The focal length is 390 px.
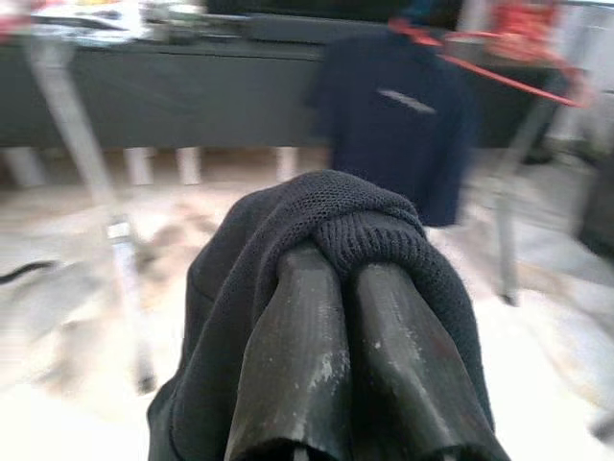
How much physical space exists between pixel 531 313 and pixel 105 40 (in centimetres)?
146.0

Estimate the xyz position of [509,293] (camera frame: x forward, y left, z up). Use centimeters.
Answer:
(116.5, -61.4, -19.0)

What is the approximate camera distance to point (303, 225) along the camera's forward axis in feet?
0.281

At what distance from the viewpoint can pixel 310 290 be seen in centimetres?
6.8

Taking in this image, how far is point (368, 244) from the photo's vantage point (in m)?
0.078

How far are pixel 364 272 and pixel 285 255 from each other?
0.017 m

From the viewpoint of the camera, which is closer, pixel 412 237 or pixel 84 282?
pixel 412 237

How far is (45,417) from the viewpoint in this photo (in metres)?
0.801

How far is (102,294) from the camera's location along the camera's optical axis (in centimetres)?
105.6

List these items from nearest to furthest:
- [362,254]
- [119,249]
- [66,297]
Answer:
[362,254], [119,249], [66,297]

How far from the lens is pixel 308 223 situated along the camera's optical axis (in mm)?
86

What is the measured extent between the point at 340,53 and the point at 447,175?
360 millimetres

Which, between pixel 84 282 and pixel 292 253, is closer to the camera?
pixel 292 253

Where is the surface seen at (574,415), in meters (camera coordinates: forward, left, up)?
(0.909, -0.633, -0.438)

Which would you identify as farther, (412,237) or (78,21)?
(78,21)

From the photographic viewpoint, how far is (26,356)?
35.29 inches

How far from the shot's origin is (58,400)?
2.714 feet

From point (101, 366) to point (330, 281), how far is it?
100.2cm

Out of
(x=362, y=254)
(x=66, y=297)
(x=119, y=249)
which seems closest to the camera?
(x=362, y=254)

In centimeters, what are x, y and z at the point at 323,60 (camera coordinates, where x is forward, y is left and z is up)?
(89.1, -3.6, 39.5)

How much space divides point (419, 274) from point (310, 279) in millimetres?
24

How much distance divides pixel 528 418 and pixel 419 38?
2.884 feet

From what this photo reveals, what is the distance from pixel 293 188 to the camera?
0.105 metres
